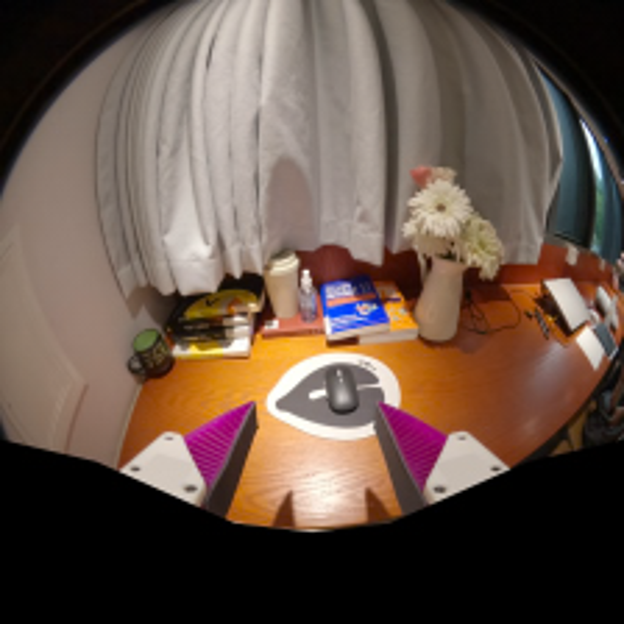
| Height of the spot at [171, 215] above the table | 348 millimetres. |
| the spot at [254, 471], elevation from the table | 0 millimetres. |
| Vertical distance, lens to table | 419 millimetres. |
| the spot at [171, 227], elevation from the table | 325 millimetres. |
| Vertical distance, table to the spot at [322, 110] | 524 millimetres. |
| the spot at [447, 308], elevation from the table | 95 millimetres. |
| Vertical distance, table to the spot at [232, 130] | 480 millimetres. |
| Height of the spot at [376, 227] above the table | 263 millimetres. |
